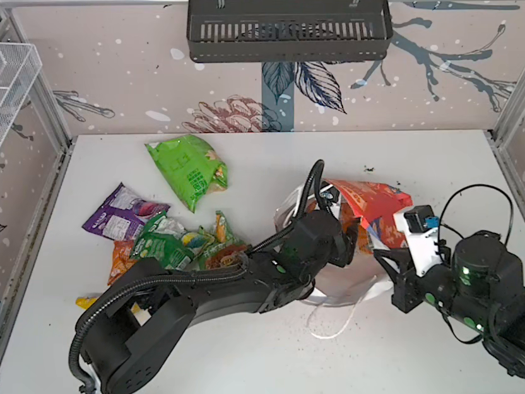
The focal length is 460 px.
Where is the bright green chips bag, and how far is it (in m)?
(195, 169), 1.064 m
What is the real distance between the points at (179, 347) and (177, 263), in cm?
40.6
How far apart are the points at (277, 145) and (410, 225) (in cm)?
65.2
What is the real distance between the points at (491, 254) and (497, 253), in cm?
0.7
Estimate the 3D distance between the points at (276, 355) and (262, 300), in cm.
29.5
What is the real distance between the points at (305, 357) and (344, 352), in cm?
7.3
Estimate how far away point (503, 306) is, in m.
0.525
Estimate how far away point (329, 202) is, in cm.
74.9
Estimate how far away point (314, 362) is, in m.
0.856
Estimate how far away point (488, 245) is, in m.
0.547
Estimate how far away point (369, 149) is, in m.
1.198
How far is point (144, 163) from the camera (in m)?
1.123
